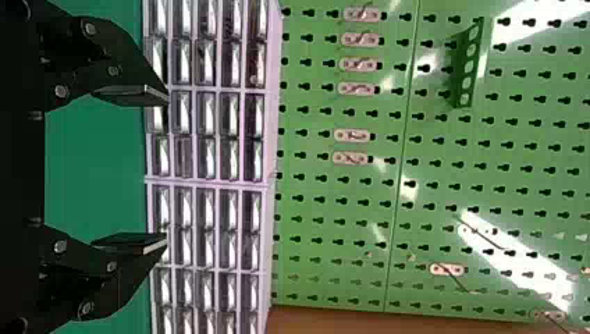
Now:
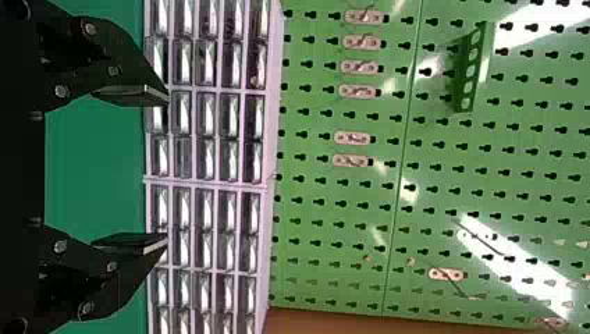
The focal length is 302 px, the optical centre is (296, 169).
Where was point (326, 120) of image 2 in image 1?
[325, 118]
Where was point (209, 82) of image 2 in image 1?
[209, 82]
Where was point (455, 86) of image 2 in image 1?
[454, 82]
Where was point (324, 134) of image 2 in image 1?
[324, 132]
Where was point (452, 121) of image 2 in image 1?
[451, 117]
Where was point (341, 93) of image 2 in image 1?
[340, 91]
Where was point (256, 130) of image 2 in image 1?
[256, 129]
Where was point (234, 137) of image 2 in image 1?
[234, 136]
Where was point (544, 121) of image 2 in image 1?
[543, 116]
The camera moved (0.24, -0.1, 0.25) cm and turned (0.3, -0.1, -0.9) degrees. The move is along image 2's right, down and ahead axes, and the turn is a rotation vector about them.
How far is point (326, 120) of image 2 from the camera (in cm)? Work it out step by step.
In image 1: (325, 118)
Lens distortion: small
Without the rotation = (325, 118) rotated by (-0.3, 0.1, 0.9) degrees = (326, 120)
Disparity in x = 326 - 326 = 0 px, too small to triangulate
Depth by eye ≈ 70.0 cm
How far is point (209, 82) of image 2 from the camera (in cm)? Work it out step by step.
In image 1: (209, 82)
Lens distortion: small
Without the rotation = (209, 82) rotated by (-0.3, 0.1, 0.9) degrees = (211, 82)
Disparity in x = 211 - 209 = 2 px, too small to triangulate
Depth by eye ≈ 53.0 cm
